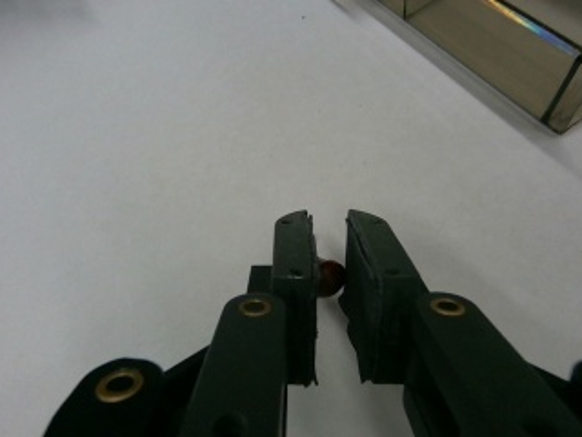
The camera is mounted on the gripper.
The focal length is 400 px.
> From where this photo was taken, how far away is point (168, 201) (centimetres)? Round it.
14 centimetres
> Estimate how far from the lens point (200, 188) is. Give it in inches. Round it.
6 inches
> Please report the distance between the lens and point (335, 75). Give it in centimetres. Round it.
16 centimetres
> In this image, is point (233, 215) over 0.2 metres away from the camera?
No
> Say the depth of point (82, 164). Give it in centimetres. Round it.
16 centimetres
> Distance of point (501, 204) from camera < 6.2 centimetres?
No
